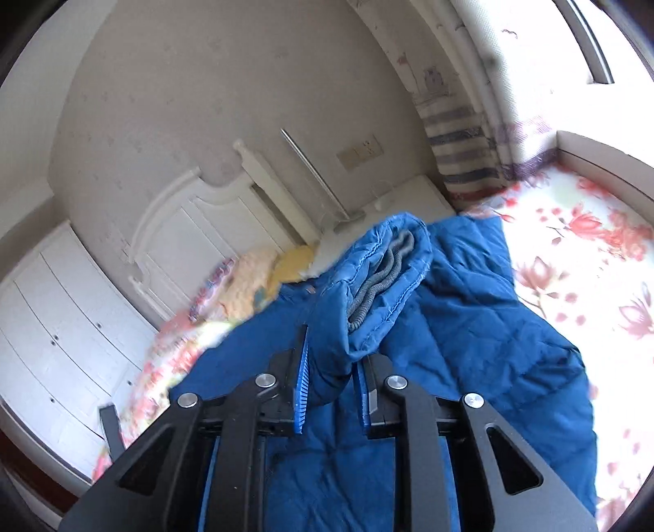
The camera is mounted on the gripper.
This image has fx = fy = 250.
whats closer to the camera point <269, 92> or point <328, 452>
1) point <269, 92>
2) point <328, 452>
2) point <328, 452>
Would you say point <128, 273> is behind point <408, 194>, depth-wise, from the camera's view?
1) Yes
2) No
1) Yes
For my depth test, please say which of point <525, 292> and point <176, 162> is the farther object.
1) point <525, 292>
2) point <176, 162>
2) point <176, 162>
